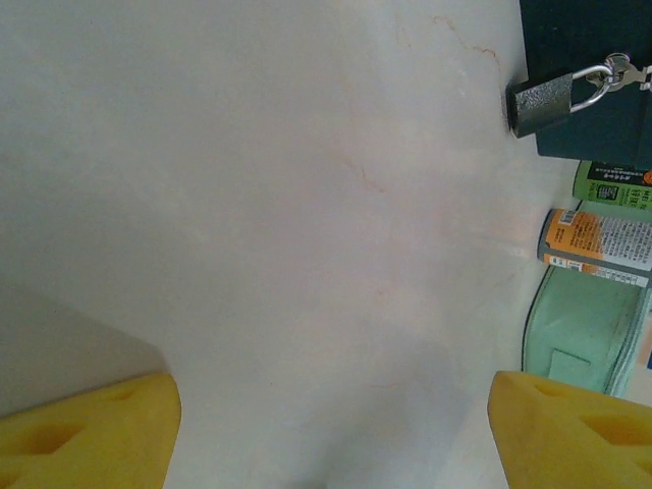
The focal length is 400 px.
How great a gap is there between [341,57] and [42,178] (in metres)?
0.081

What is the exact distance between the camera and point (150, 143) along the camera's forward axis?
0.078 m

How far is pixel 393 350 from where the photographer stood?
0.185 metres

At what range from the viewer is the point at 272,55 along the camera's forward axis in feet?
0.310

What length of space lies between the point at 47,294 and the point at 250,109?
56mm

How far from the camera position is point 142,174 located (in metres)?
0.078

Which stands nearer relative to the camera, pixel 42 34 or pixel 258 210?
pixel 42 34

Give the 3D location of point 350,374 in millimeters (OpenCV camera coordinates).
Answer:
(10, 52, 160)

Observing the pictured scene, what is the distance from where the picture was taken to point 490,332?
30.9 cm

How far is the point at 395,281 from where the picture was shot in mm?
169

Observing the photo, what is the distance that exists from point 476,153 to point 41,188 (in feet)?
0.613

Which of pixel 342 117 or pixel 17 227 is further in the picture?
pixel 342 117

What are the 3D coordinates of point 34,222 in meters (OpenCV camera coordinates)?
(-0.049, -0.004, 0.067)

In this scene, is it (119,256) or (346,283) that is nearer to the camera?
(119,256)

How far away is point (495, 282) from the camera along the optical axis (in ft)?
0.944

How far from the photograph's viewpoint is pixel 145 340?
3.45 inches

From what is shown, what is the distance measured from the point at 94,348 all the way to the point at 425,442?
23.1 cm
